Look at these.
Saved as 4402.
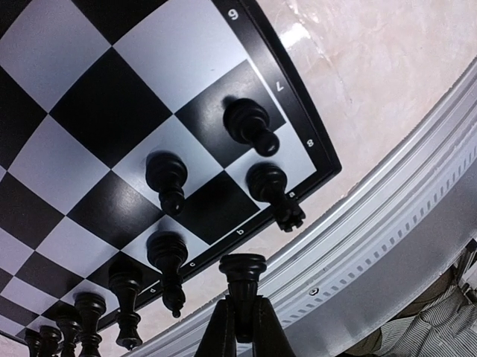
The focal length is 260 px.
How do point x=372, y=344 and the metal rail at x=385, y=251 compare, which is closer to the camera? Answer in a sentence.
Of point x=372, y=344 and the metal rail at x=385, y=251, the camera is closer to the metal rail at x=385, y=251.

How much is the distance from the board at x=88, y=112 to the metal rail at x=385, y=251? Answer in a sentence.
The estimated distance from the metal rail at x=385, y=251 to the board at x=88, y=112 is 278 millimeters.

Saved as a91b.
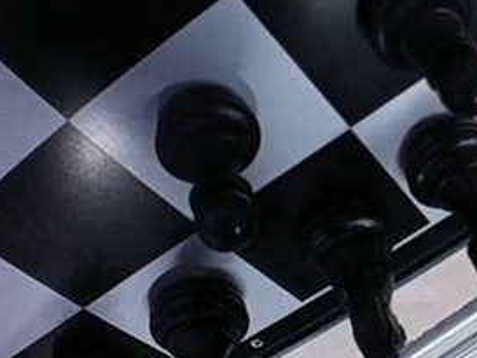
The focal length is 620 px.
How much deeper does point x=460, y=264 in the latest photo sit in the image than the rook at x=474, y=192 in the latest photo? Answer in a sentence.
The depth of point x=460, y=264 in the latest photo exceeds that of the rook at x=474, y=192 in the latest photo by 62 millimeters.

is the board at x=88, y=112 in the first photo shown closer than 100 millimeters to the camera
Yes

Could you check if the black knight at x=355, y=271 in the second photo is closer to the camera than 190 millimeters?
Yes

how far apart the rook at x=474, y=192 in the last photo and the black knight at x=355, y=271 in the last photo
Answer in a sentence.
Going straight from the rook at x=474, y=192 in the last photo to the black knight at x=355, y=271 in the last photo covers 24 millimeters.

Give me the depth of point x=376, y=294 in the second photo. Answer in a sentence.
As far as I can tell, point x=376, y=294 in the second photo is 97 millimeters from the camera.

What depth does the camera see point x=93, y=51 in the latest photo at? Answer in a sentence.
In camera coordinates, point x=93, y=51 in the latest photo has a depth of 84 millimeters.

